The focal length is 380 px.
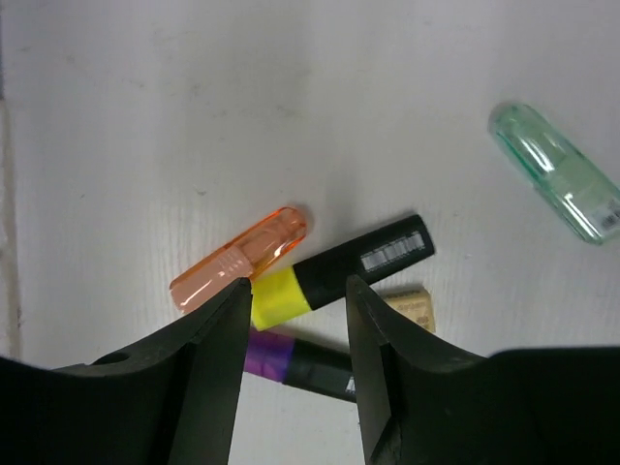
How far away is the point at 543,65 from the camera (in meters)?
0.191

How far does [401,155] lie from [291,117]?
0.062 meters

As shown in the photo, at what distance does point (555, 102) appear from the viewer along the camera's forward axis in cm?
19.3

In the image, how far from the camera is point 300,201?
0.685 feet

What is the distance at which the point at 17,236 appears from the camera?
0.222m

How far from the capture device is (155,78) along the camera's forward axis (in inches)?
8.04

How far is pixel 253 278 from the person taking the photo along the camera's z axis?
20.7 cm

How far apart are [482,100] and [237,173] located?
134 millimetres

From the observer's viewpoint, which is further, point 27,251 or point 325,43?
point 27,251

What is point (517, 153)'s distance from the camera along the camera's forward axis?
0.191 meters

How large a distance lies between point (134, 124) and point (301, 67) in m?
0.096

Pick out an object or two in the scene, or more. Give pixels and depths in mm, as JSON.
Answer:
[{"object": "orange highlighter", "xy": [242, 260], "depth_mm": 203}, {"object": "green highlighter", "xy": [556, 184], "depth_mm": 188}, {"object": "small tan block", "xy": [413, 305], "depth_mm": 201}, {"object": "white table", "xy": [145, 116], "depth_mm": 207}, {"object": "yellow highlighter", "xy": [334, 273], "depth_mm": 199}, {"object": "purple highlighter", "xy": [296, 358], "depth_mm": 206}]

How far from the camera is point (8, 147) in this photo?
21.4 centimetres

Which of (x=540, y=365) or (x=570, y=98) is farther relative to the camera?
(x=570, y=98)

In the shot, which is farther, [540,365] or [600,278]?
[600,278]

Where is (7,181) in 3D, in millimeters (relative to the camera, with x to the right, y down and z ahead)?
(-174, -31, 216)

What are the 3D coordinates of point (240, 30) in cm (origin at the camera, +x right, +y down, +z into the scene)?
(-3.7, -10.7, 19.8)

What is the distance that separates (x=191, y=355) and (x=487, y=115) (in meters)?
0.187
